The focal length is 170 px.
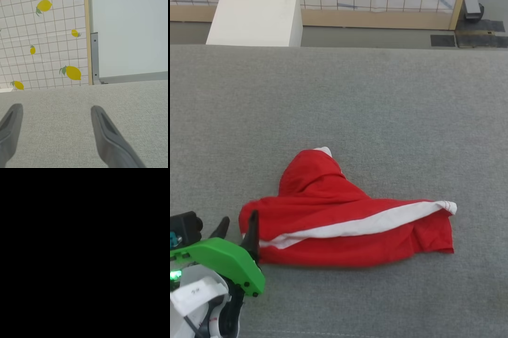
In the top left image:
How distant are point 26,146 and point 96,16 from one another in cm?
83.7

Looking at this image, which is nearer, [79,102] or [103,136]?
[103,136]

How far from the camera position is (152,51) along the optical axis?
41.89 inches

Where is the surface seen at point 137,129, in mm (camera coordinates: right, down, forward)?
(86, 74, 301)

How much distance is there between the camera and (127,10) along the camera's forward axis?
0.954m

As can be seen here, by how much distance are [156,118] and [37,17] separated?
0.719m

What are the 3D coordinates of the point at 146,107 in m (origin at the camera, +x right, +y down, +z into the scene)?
(0.117, 0.045, 0.359)

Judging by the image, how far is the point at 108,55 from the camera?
3.468 ft

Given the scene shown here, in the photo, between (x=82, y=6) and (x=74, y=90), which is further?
(x=82, y=6)

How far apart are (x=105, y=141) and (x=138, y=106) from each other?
289 millimetres

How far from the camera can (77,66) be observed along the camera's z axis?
0.940 meters

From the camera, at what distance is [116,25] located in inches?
38.74

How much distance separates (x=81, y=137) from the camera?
28.6 centimetres

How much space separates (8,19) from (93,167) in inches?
32.57

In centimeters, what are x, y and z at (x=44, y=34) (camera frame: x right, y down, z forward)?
(-19.6, -25.0, 86.2)

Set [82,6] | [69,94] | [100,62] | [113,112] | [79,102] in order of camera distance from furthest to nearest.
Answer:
1. [100,62]
2. [82,6]
3. [69,94]
4. [79,102]
5. [113,112]

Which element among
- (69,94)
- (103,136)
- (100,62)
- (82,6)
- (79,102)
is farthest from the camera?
(100,62)

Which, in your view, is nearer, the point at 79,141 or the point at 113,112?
the point at 79,141

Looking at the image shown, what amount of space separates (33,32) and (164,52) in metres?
0.728

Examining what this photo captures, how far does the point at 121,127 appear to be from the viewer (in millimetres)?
304

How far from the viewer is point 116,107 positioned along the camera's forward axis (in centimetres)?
35.9

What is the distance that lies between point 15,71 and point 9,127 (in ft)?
3.074

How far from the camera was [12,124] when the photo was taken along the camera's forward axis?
82mm
